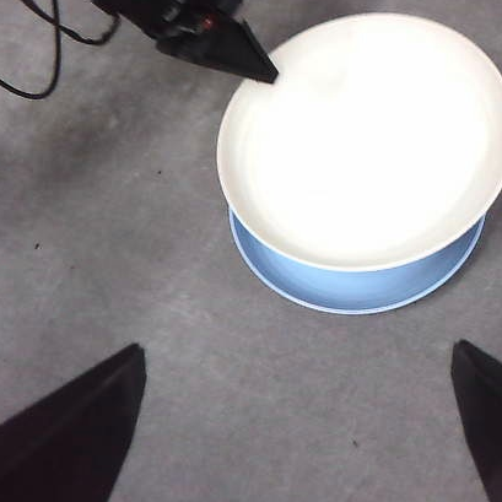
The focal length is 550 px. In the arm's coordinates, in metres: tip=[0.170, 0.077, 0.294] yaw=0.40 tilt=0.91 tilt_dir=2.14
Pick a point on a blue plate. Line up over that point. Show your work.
Blue plate: pixel (355, 284)
Going straight down, the gripper lands at: (382, 486)
Gap right in the image ≈ -0.011 m
Gap up in the image ≈ 0.137 m
Image right, in the arm's axes = (cos(yaw), sin(yaw)) = (cos(0.40), sin(0.40)) = (0.921, 0.389)
Image up, in the arm's axes = (-sin(yaw), cos(yaw)) = (-0.389, 0.921)
Move = gap right × image right + gap up × image up = -0.011 × (0.921, 0.389) + 0.137 × (-0.389, 0.921) = (-0.063, 0.122) m
New position = tip + move = (0.170, 0.077) + (-0.063, 0.122) = (0.107, 0.199) m
Distance to move = √((-0.063)² + 0.122²) = 0.137 m
Already lined up (within 0.02 m)? 0.137 ≥ 0.02, so no
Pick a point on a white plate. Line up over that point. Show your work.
White plate: pixel (368, 136)
Going straight down, the gripper lands at: (382, 486)
Gap right in the image ≈ 0.010 m, after correcting for the viewing angle (in raw pixels, the point is left of the landing spot)
Gap up in the image ≈ 0.236 m
Image right, in the arm's axes = (cos(yaw), sin(yaw)) = (cos(0.40), sin(0.40)) = (0.921, 0.389)
Image up, in the arm's axes = (-sin(yaw), cos(yaw)) = (-0.389, 0.921)
Move = gap right × image right + gap up × image up = 0.010 × (0.921, 0.389) + 0.236 × (-0.389, 0.921) = (-0.083, 0.221) m
New position = tip + move = (0.170, 0.077) + (-0.083, 0.221) = (0.087, 0.298) m
Distance to move = √((-0.083)² + 0.221²) = 0.236 m
Already lined up (within 0.02 m)? 0.236 ≥ 0.02, so no
